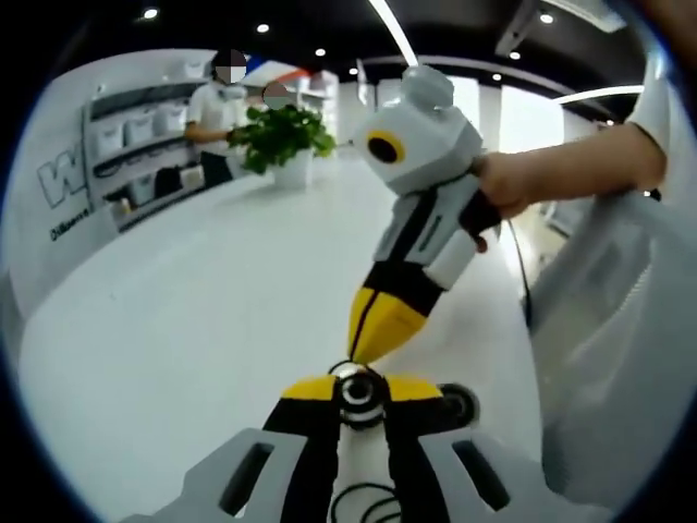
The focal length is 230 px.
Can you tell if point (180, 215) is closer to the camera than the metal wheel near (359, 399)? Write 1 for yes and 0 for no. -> 0
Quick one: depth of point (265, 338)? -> 19.7 cm
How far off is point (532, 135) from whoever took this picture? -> 313.8 cm
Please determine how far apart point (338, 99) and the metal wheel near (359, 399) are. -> 544.3 cm
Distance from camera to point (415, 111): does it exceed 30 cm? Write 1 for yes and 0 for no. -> 0
